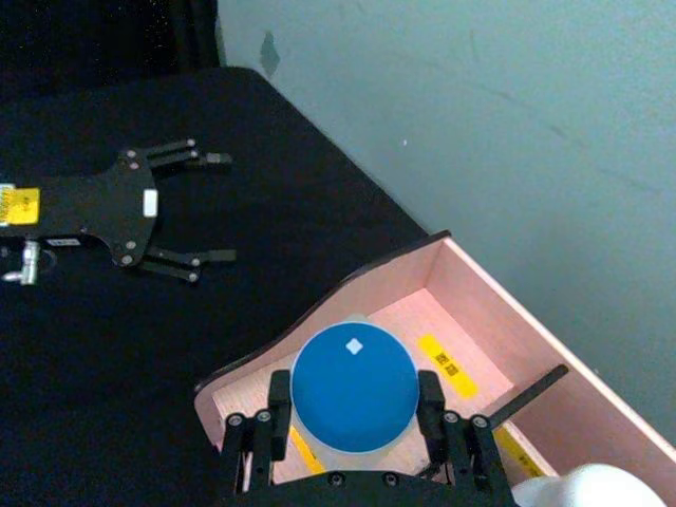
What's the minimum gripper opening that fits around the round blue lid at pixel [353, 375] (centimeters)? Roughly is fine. A grasp on the round blue lid at pixel [353, 375] requires a jaw opening of about 5 cm.
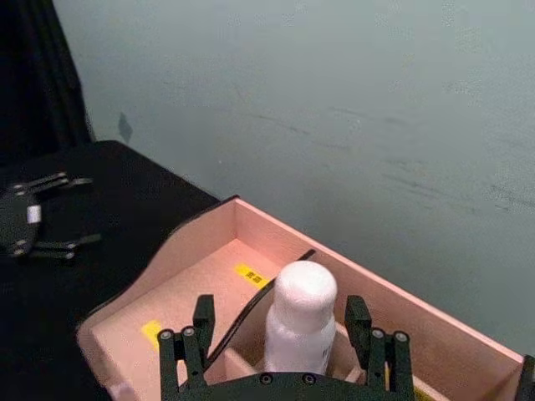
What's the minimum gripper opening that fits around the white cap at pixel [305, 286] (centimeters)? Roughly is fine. A grasp on the white cap at pixel [305, 286] requires a jaw opening of about 3 cm.
